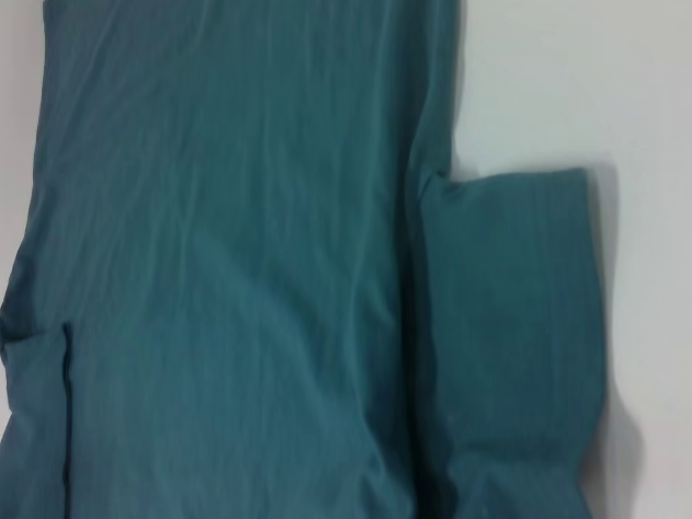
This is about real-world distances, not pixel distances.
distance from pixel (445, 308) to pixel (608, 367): 8 centimetres
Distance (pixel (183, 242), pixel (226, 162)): 7 centimetres
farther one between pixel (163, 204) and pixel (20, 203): pixel (20, 203)
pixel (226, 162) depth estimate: 46 centimetres
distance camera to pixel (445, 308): 30 centimetres
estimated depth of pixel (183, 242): 47 centimetres
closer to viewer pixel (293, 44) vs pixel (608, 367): pixel (608, 367)
